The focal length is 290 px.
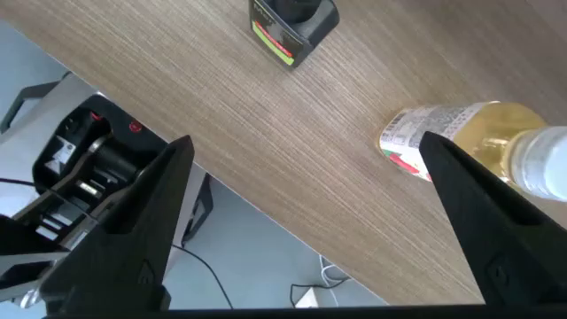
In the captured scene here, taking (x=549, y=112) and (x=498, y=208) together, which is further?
(x=549, y=112)

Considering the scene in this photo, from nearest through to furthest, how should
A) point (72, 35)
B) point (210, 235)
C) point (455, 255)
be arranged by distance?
point (72, 35), point (455, 255), point (210, 235)

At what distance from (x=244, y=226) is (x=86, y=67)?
843mm

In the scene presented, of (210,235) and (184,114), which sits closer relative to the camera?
(184,114)

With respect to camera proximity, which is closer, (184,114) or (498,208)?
(498,208)

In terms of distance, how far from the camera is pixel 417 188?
32.9 centimetres

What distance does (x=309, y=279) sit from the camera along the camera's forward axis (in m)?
1.094

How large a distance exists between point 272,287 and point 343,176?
90.1 centimetres

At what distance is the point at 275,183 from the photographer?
0.309m

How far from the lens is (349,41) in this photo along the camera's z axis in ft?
0.974

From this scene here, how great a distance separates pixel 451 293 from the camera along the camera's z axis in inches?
14.25

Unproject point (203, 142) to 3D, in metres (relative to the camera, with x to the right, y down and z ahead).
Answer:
(-0.080, -0.016, 0.294)

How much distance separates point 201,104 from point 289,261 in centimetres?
90.9

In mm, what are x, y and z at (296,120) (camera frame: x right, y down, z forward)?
(14, -39, 302)

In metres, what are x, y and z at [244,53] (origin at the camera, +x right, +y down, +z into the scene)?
(-0.038, -0.103, 0.287)

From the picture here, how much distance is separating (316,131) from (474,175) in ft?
0.708

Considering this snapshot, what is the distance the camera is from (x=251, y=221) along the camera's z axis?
1045 millimetres

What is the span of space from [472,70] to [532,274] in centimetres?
31.6

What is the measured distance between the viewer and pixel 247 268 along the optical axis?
3.486 ft

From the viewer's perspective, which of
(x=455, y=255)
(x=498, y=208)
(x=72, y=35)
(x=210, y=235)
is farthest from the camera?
(x=210, y=235)

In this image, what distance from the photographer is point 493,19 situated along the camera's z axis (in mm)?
312

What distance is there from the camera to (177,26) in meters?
0.277
